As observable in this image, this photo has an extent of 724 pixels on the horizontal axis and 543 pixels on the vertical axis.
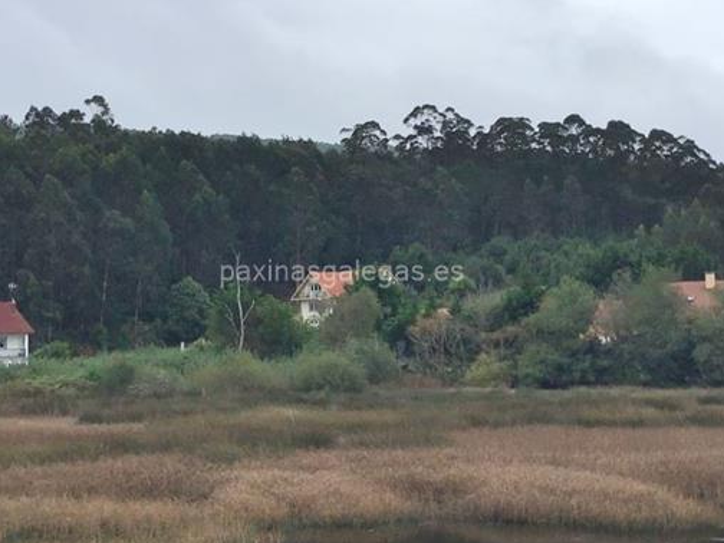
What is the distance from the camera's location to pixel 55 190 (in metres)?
64.6

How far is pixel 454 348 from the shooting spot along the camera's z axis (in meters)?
55.8

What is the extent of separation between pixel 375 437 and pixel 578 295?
2351 centimetres

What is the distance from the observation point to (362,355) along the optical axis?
167 feet

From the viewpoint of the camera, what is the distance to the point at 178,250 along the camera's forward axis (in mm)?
71229

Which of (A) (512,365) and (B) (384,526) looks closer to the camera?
(B) (384,526)

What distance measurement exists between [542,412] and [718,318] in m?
16.9

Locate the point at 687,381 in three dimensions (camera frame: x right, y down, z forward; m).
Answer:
(12.90, 4.36, 51.86)

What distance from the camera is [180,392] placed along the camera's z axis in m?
45.1

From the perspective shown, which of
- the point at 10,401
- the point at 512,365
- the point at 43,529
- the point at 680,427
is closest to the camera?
the point at 43,529

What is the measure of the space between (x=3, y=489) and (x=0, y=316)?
33391mm

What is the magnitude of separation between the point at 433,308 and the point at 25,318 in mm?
19447

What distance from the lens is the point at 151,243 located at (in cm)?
6616

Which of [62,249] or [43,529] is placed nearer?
[43,529]

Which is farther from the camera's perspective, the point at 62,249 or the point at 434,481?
the point at 62,249

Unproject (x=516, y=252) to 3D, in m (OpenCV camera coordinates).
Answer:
(9.30, -1.16, 78.66)

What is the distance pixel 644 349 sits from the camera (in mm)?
51926

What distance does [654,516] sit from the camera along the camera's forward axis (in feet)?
76.0

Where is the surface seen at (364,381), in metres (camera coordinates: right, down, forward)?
(0.08, 4.02, 47.56)

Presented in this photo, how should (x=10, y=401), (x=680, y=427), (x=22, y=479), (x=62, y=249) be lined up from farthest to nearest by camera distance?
(x=62, y=249), (x=10, y=401), (x=680, y=427), (x=22, y=479)

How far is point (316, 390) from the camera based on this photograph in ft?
153

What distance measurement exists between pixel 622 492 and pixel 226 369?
969 inches

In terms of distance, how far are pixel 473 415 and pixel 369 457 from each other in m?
8.50
